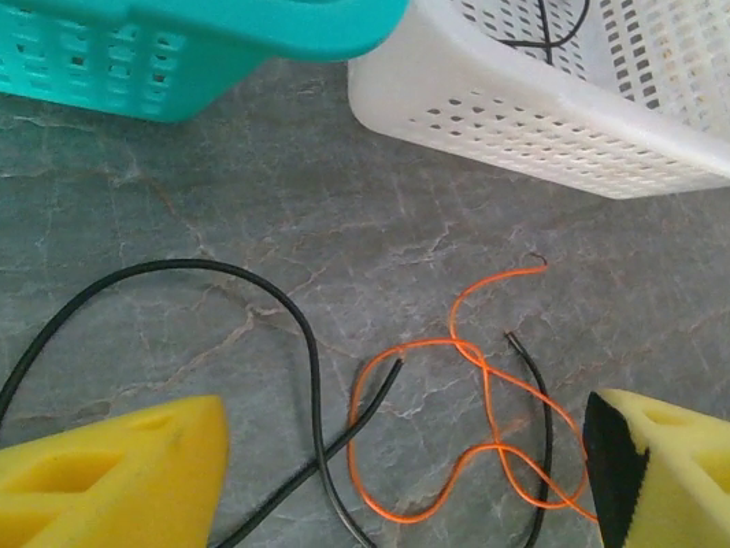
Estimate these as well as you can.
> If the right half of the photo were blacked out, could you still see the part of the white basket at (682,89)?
no
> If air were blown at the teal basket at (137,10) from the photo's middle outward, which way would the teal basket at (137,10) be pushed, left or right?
left
